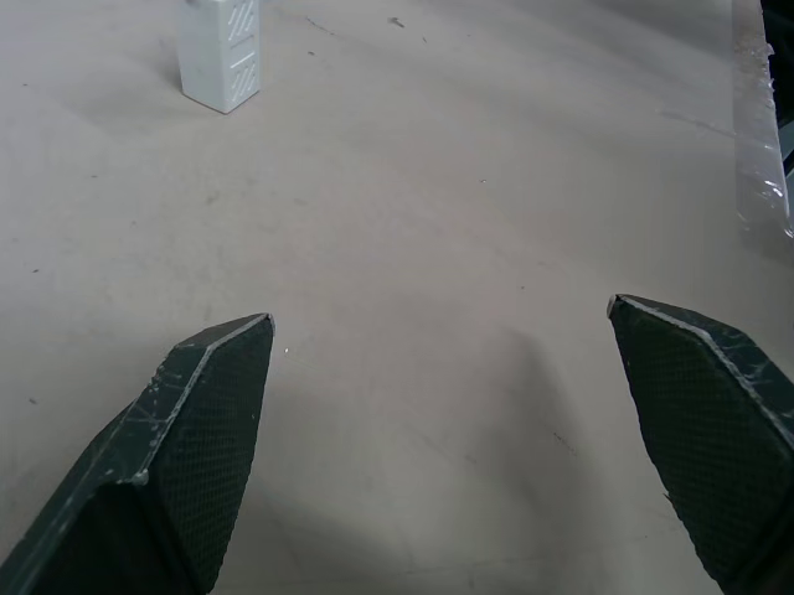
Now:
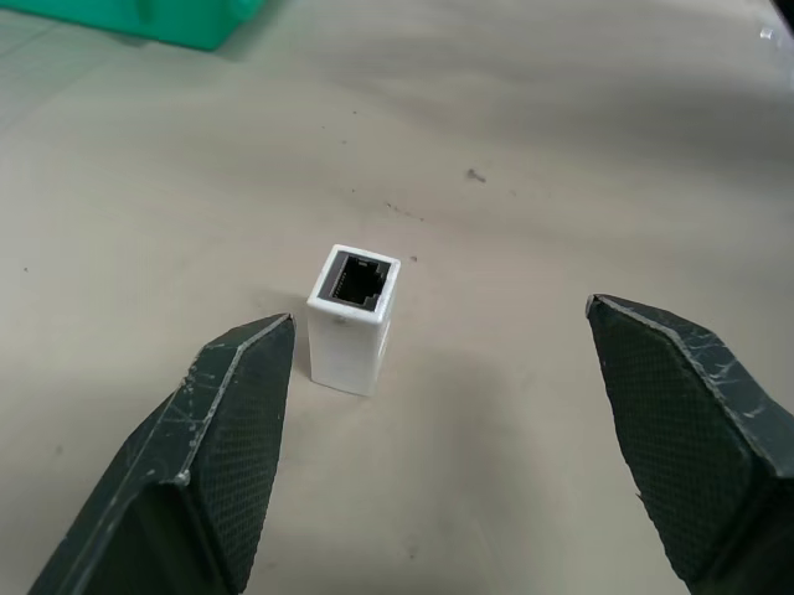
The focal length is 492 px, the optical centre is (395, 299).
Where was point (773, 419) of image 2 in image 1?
on the gripper
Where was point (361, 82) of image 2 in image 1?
out of view
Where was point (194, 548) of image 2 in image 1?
on the gripper
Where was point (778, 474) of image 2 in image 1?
on the gripper
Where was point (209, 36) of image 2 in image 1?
out of view
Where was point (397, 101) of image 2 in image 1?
out of view
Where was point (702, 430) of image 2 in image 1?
on the gripper
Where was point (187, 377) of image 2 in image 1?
on the gripper
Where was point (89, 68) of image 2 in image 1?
out of view
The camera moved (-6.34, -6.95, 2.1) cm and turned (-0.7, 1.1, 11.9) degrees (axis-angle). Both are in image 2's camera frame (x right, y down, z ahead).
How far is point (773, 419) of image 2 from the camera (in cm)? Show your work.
Same point in image 1: it moves with the camera, so can't triangulate
Estimated depth ≈ 6.0 cm
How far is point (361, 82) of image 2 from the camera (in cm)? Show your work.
Same point in image 1: out of view, so can't triangulate
Estimated depth ≈ 21.9 cm
